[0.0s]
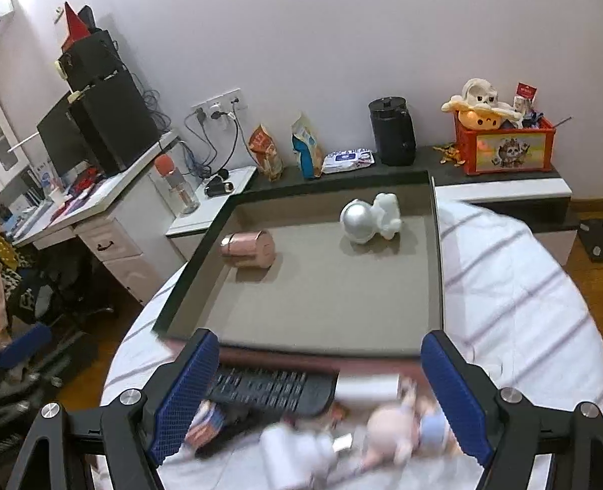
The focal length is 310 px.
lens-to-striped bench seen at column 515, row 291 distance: 24cm
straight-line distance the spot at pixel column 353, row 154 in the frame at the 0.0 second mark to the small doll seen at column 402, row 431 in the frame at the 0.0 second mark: 107cm
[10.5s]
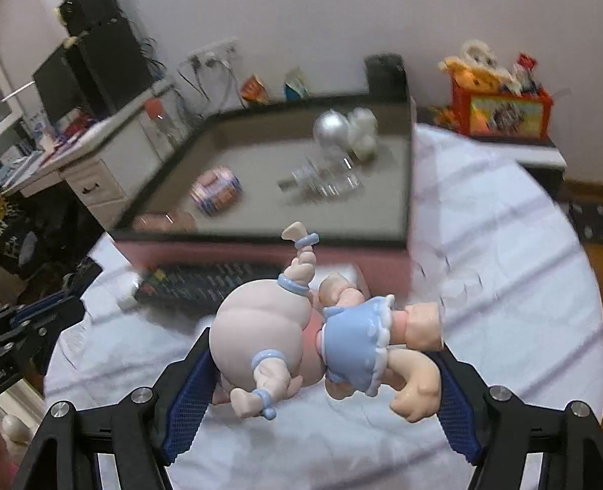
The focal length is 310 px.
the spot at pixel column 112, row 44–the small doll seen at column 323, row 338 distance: 133cm
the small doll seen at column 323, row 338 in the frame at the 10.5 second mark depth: 9cm
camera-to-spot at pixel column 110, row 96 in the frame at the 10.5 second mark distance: 90cm
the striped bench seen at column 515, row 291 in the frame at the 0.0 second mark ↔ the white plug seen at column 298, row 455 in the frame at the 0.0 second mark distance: 24cm
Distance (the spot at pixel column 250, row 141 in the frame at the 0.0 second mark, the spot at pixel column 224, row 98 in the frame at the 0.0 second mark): 24cm
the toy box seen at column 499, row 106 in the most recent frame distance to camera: 72cm
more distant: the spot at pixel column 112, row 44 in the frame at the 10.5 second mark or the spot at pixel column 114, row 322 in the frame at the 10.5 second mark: The spot at pixel column 112, row 44 in the frame at the 10.5 second mark
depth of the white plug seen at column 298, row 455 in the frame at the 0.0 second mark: 18cm
